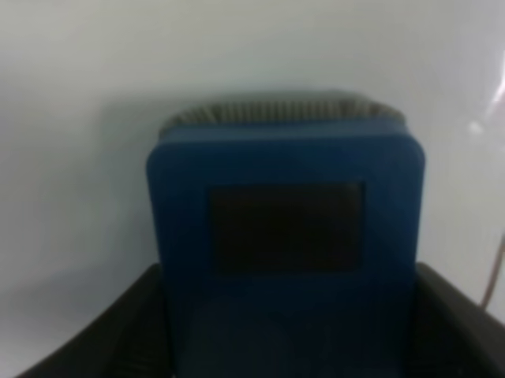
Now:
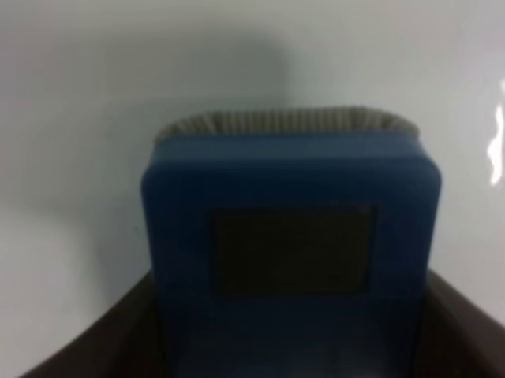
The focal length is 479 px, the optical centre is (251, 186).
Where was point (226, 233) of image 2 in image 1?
moved
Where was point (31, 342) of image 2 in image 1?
out of view
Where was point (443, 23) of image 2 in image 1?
out of view
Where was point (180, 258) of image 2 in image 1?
moved
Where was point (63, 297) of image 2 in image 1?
out of view
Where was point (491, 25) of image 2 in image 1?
out of view
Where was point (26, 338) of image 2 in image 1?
out of view
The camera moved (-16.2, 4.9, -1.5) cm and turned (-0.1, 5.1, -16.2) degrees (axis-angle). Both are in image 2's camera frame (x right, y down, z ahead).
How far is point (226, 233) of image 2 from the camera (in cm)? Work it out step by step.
Match in image 1: it moved, so can't triangulate
Estimated depth ≈ 9.4 cm
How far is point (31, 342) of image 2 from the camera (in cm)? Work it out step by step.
Match in image 1: out of view, so can't triangulate
Estimated depth ≈ 15.9 cm
